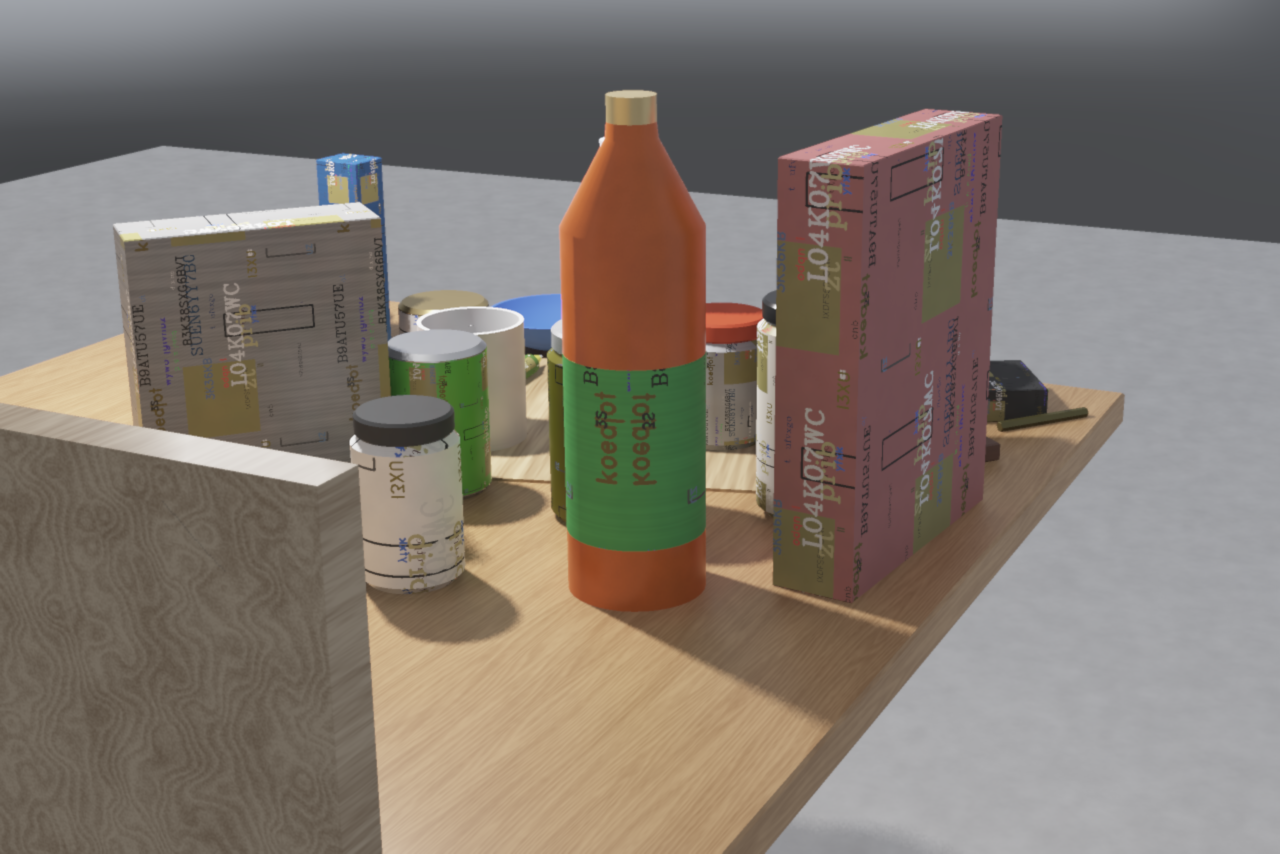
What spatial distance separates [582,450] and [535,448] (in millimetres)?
310

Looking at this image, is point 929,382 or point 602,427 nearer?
point 602,427

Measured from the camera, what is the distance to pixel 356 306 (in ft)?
4.119

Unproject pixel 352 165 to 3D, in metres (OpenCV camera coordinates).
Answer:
(-0.249, -0.226, 1.604)

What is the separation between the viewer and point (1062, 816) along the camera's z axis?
8.064ft

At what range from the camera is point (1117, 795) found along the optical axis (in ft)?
8.231

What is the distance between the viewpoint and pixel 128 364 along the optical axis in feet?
4.116

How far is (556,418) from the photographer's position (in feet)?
4.130

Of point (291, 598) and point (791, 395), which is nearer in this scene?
point (291, 598)

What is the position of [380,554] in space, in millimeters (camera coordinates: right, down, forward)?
(-162, 80, 1160)

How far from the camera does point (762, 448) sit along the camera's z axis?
1.270m

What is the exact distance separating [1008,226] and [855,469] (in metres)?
4.965

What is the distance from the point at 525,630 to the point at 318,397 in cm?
25.4

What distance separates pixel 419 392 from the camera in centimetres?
128.9

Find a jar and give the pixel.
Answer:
[409, 493]

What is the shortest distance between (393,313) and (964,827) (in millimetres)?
1104

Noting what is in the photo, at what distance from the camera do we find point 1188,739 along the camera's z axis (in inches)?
104.61

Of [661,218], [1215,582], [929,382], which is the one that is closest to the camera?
[661,218]
